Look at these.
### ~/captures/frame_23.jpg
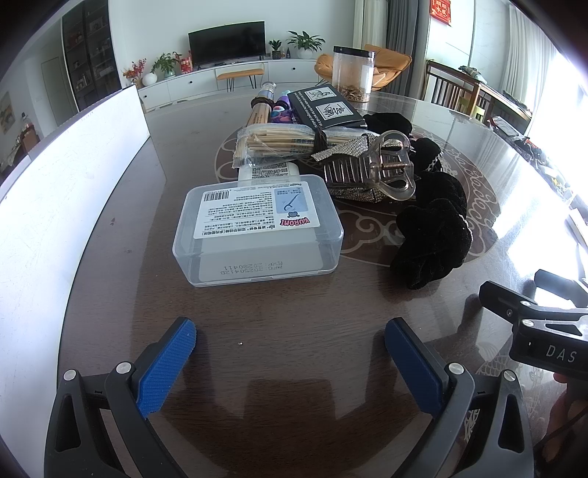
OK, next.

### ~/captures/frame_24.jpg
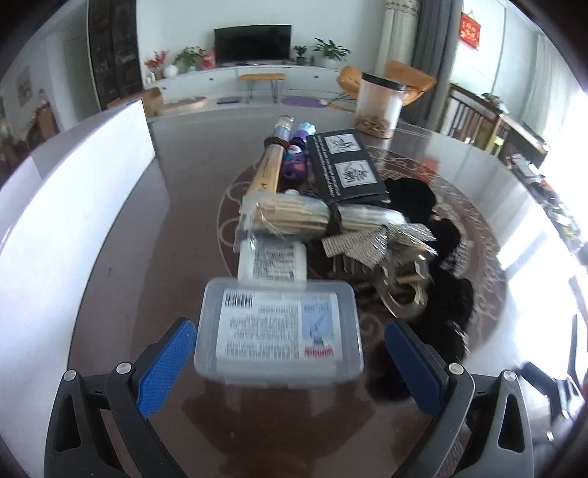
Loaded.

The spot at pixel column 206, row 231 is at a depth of 21 cm.
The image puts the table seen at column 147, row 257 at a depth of 18 cm.
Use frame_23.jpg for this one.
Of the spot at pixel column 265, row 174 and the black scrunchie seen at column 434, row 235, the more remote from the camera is the spot at pixel column 265, row 174.
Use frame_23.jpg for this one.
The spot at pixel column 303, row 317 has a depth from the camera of 12 cm.
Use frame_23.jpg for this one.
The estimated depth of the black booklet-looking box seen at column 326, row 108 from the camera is 20 cm.
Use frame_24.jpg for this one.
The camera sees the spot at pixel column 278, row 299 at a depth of 13 cm.
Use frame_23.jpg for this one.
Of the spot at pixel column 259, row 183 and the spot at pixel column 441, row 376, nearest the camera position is the spot at pixel column 441, row 376.
